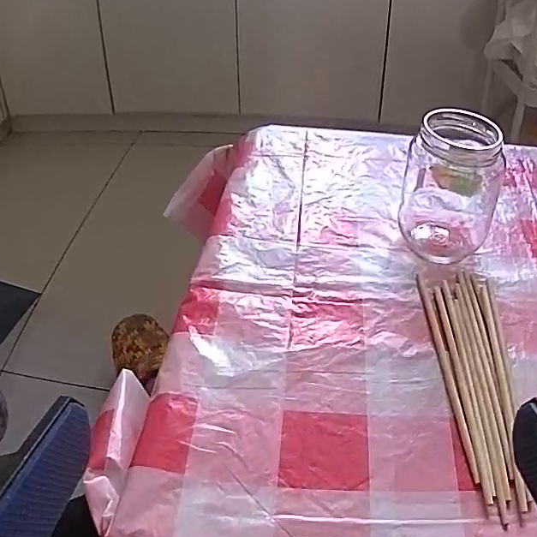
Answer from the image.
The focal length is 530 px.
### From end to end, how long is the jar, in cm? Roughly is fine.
13 centimetres

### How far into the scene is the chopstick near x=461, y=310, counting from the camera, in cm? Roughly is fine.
41 centimetres

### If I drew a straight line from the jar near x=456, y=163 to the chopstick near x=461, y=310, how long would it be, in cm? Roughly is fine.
12 centimetres

